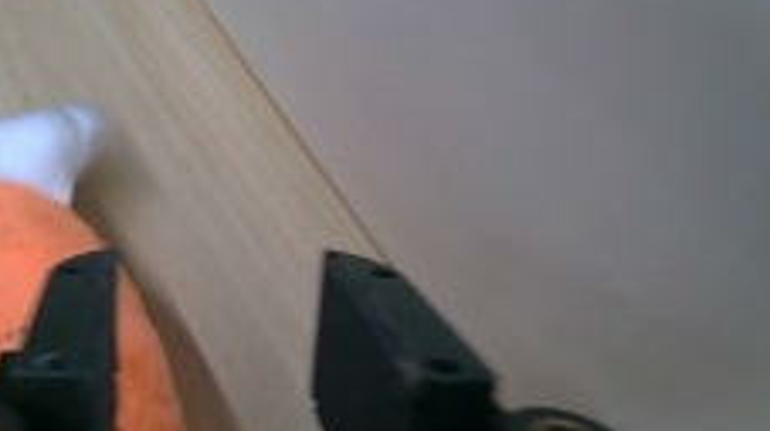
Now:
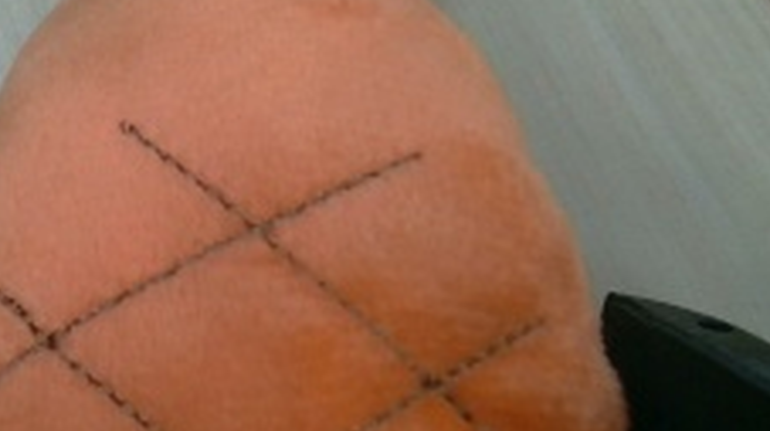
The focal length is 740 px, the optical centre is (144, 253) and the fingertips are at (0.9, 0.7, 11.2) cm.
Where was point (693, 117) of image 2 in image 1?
[299, 271]
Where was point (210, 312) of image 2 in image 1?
out of view
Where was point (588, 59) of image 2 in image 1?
[236, 246]
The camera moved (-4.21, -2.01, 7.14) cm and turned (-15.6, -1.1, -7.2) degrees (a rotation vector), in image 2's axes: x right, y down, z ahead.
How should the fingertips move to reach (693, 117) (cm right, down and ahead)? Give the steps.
Same point in image 1: (299, 271)
Lens distortion: small
Without the rotation = (299, 271) rotated by (15.6, 1.1, 7.2) degrees = (328, 87)
Parallax in x = 328 − 693 = -365 px
Pixels from centre = 328 − 144 = 184 px
Depth = (focal length × move right − pixels from centre × move ahead) / parallax = (740 × (-4.21) − 184 × 7.14) / (-365) = (-3115.4 − 1313.76) / (-365) = -4429.16 / (-365) = 12.1 cm
Right of the camera = (x − centre x) × depth / focal length = (693 − 144) × 12.1 / 740 = 9.0 cm
Down from the camera = (y − centre y) × depth / focal length = (117 − 253) × 12.1 / 740 = -2.2 cm
From the fingertips = (right, down, depth) − fingertips = (9.0, -2.2, 12.1) − (0.9, 0.7, 11.2) = (8.1, -2.9, 0.9) cm
Between the fingers? no
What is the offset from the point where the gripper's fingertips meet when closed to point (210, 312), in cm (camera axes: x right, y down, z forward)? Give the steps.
Same point in image 1: out of view, so can't triangulate
Estimated depth ≈ 6.9 cm
Right of the camera = (x − centre x) × depth / focal length = (210 − 144) × 6.9 / 740 = 0.6 cm
Down from the camera = (y − centre y) × depth / focal length = (312 − 253) × 6.9 / 740 = 0.6 cm
From the fingertips = (right, down, depth) − fingertips = (0.6, 0.6, 6.9) − (0.9, 0.7, 11.2) = (-0.3, -0.1, -4.3) cm
Between the fingers? maybe
